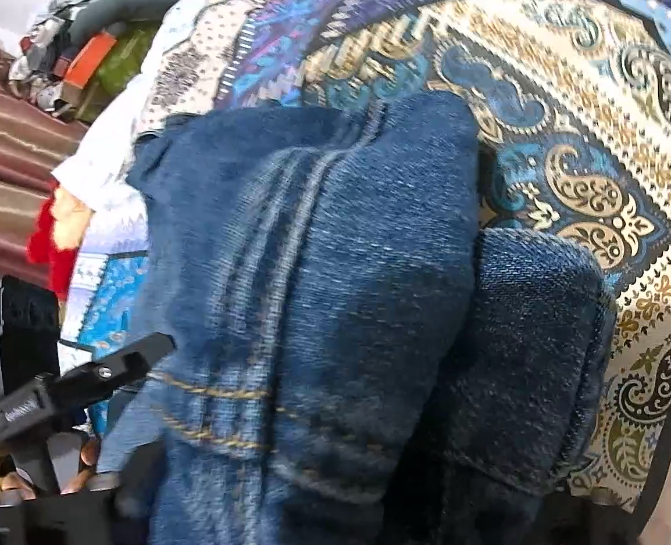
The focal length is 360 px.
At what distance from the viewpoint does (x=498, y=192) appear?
0.106 meters

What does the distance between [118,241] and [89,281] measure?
65mm

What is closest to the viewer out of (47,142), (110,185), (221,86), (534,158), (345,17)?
(534,158)

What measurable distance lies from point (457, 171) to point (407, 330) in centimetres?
3.8

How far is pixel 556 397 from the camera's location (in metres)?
0.067

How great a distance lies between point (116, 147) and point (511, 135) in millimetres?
581

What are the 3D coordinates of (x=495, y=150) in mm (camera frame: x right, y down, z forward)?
(53, -41, 105)

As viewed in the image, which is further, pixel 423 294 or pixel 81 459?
pixel 81 459

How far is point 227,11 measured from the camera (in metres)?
0.363

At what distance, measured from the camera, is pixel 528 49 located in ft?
0.298

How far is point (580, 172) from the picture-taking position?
0.089m

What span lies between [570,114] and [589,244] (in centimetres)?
4.2

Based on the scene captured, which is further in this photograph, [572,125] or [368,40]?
[368,40]

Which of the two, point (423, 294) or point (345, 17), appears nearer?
point (423, 294)

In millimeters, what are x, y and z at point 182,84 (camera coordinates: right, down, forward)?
(-189, -249, 385)

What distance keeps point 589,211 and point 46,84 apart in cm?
208.8

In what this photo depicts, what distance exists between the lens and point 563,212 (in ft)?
0.305

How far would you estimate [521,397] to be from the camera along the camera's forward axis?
0.069m

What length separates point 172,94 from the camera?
393 millimetres

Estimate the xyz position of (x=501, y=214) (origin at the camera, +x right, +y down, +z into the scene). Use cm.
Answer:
(5.3, -2.0, 10.5)

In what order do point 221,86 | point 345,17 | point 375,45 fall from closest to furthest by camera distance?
point 375,45 < point 345,17 < point 221,86

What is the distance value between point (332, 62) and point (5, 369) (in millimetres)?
239

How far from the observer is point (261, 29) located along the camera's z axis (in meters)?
0.323
